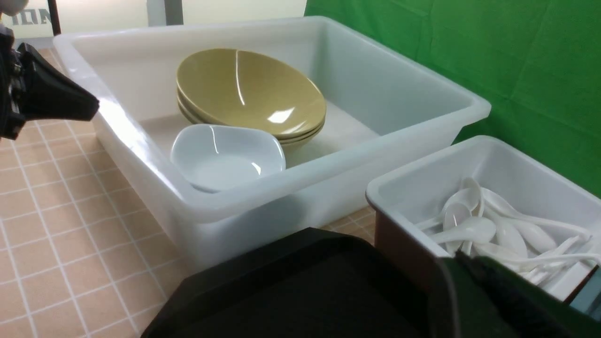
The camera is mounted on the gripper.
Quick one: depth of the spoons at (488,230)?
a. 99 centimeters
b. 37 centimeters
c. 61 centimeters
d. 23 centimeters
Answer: c
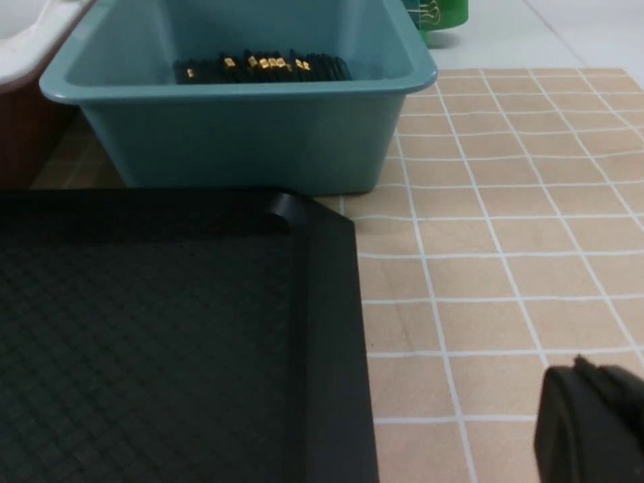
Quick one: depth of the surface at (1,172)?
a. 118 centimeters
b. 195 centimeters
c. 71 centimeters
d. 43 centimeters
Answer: d
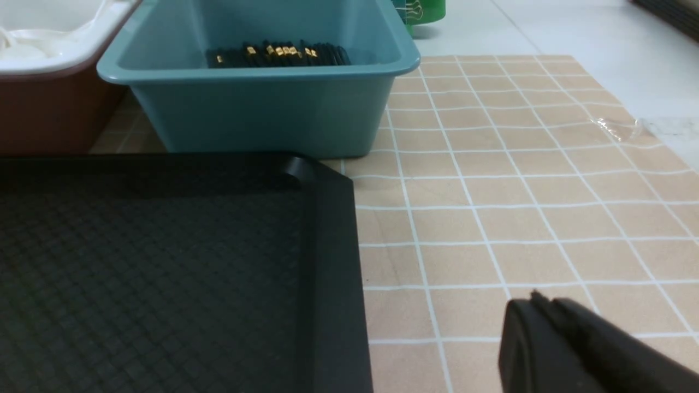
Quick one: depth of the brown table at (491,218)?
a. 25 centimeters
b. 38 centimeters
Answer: b
